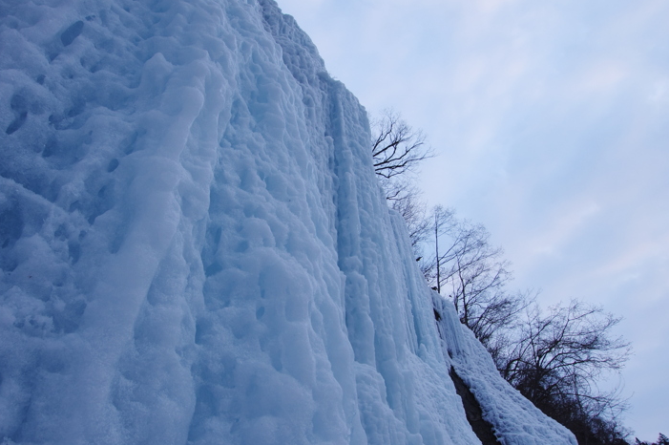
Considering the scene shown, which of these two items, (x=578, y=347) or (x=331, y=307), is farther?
(x=578, y=347)

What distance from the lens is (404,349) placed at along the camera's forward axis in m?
3.21

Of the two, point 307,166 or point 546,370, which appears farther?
point 546,370

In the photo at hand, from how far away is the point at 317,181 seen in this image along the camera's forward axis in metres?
3.57

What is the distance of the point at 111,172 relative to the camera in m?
1.67

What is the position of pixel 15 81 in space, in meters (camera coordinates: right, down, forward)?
(-1.32, -0.58, 1.60)

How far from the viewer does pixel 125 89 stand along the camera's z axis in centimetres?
195

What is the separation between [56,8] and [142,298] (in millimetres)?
1614

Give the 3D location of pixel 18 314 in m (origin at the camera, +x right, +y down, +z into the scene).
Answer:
(-0.98, 0.29, 1.18)

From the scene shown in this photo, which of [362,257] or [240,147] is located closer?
[240,147]

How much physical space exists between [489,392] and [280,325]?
6.59 meters

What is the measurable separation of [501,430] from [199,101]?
676 cm

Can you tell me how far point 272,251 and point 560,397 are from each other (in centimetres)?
1483

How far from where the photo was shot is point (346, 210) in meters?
3.69

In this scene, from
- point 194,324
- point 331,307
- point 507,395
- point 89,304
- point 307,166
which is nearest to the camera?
point 89,304

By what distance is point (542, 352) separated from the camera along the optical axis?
48.1 feet

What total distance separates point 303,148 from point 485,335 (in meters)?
14.1

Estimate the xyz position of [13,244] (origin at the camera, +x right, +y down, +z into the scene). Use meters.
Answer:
(-1.13, 0.08, 1.34)

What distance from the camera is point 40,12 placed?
6.23 ft

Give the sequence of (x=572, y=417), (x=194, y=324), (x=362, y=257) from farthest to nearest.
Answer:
(x=572, y=417) > (x=362, y=257) > (x=194, y=324)

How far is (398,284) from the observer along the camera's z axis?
12.3 feet

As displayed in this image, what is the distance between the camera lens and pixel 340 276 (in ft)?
8.82

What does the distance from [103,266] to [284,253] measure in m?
0.85
